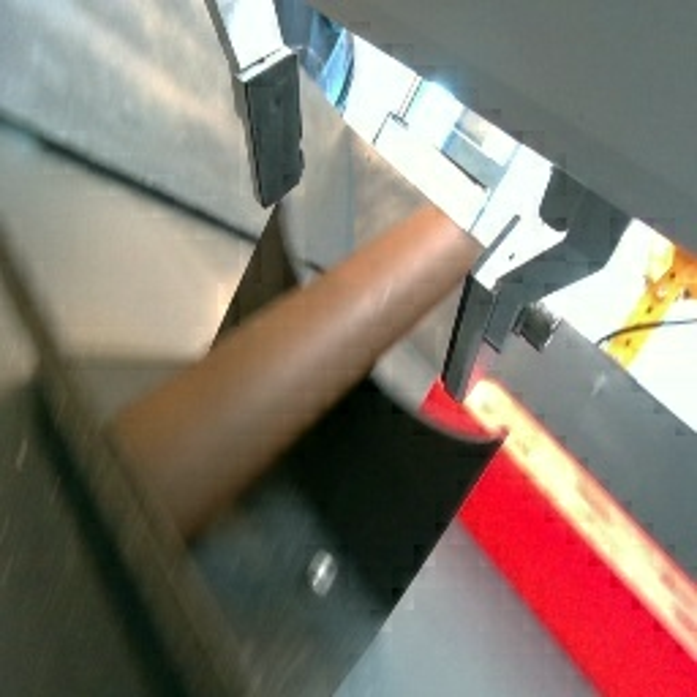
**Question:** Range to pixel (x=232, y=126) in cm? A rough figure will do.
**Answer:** 42 cm

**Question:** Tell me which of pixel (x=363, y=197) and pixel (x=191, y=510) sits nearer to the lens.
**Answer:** pixel (x=191, y=510)

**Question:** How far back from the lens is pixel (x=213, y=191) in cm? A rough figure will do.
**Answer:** 39 cm

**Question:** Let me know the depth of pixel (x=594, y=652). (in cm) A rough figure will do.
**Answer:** 24 cm

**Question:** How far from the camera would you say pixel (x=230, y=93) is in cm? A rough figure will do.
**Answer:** 42 cm

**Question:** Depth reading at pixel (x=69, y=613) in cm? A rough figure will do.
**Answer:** 10 cm

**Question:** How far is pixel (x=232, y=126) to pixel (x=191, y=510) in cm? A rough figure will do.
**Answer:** 37 cm

